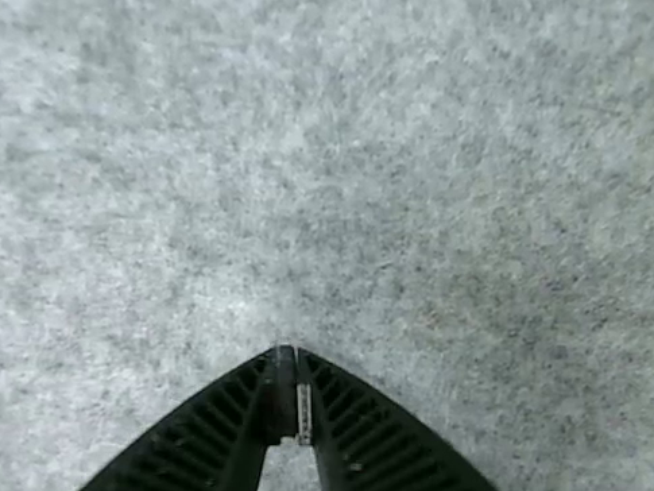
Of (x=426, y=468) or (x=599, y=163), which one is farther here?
(x=599, y=163)

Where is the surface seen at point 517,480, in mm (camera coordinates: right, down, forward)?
(42, 52, 136)

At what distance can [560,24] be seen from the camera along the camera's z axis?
0.362ft

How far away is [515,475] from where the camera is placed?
0.136 metres

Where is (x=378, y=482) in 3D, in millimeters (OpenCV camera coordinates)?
(7, 34, 87)

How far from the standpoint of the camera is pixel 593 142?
0.116 meters

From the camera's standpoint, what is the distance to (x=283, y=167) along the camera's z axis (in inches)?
4.53

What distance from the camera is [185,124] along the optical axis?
0.367ft

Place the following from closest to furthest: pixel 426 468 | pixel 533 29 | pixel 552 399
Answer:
pixel 426 468
pixel 533 29
pixel 552 399

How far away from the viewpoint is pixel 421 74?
0.366 feet

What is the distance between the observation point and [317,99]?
112 millimetres

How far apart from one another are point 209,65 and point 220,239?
0.104 ft

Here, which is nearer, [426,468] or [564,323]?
[426,468]

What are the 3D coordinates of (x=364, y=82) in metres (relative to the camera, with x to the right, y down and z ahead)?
(0.007, -0.029, 0.112)

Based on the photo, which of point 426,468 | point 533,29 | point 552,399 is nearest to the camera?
point 426,468

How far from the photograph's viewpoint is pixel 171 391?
0.127 meters

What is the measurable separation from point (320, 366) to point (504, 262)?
1.65 inches

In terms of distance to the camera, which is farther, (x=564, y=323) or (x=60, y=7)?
(x=564, y=323)

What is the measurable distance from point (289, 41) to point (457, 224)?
46 mm

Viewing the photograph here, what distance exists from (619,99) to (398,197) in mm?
44

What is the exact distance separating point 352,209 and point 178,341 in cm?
4.4

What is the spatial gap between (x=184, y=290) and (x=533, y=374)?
2.93 inches

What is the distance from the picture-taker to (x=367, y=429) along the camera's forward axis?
0.325 ft
